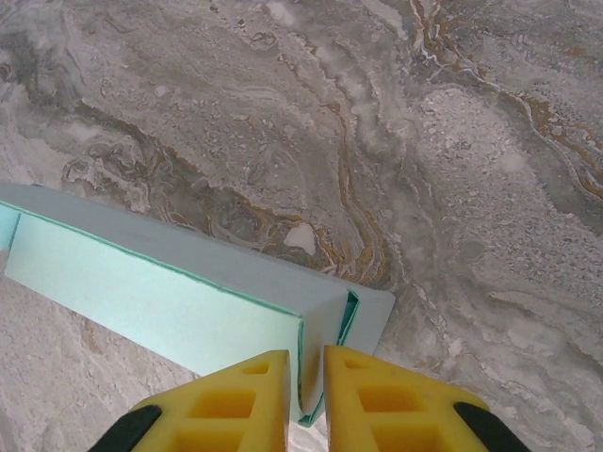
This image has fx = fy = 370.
In gripper-forward terms, how far away is the box located at x=142, y=293 from the tips? Answer: 35 millimeters
In this wrist-cam shot, is the box located at x=142, y=293 right of the fingers? Write 1 for yes and 0 for no. Answer: 0
